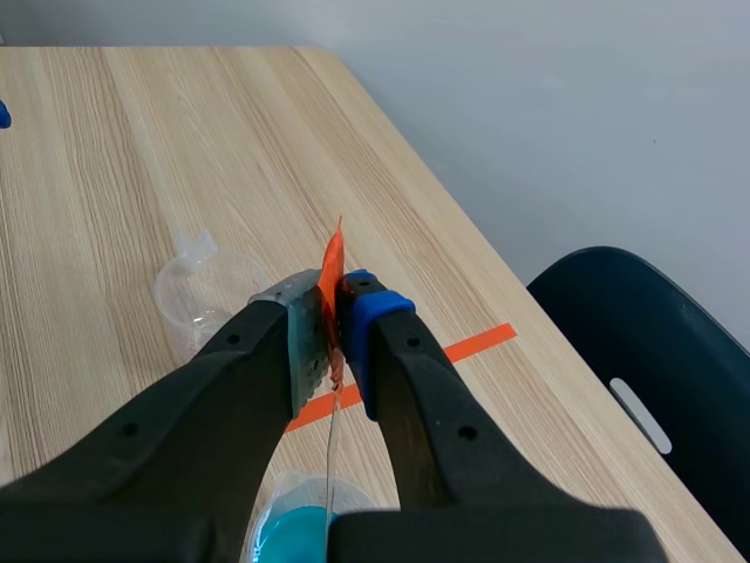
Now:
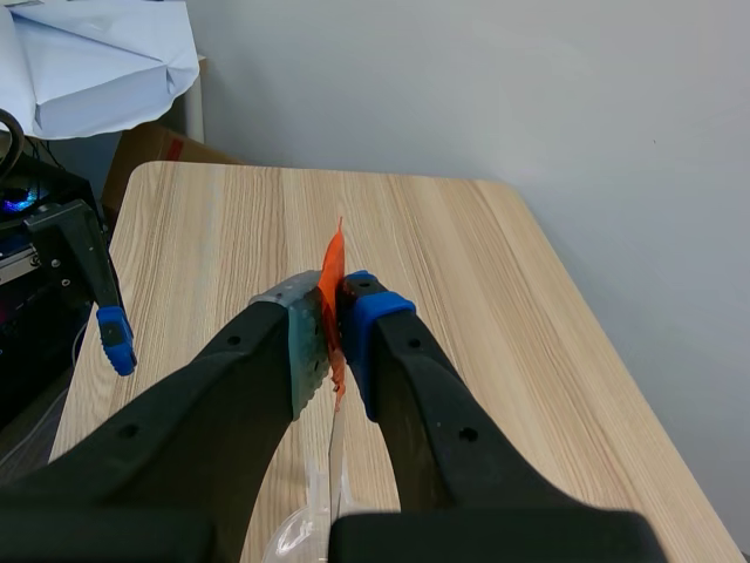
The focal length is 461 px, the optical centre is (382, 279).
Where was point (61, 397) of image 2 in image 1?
out of view
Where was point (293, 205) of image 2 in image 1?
[123, 79]
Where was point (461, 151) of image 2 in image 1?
[278, 21]
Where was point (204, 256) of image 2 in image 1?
[43, 127]
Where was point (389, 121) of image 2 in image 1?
out of view
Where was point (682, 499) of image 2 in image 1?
[472, 244]
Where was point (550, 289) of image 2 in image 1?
[368, 124]
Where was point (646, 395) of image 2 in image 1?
[473, 222]
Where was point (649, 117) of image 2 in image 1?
out of view
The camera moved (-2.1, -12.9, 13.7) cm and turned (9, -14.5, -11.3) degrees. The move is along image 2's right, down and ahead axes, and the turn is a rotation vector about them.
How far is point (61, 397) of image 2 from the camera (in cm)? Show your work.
Match in image 1: out of view, so can't triangulate
Depth: about 105.8 cm
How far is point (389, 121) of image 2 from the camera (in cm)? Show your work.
Match in image 1: out of view, so can't triangulate
Depth: about 80.5 cm
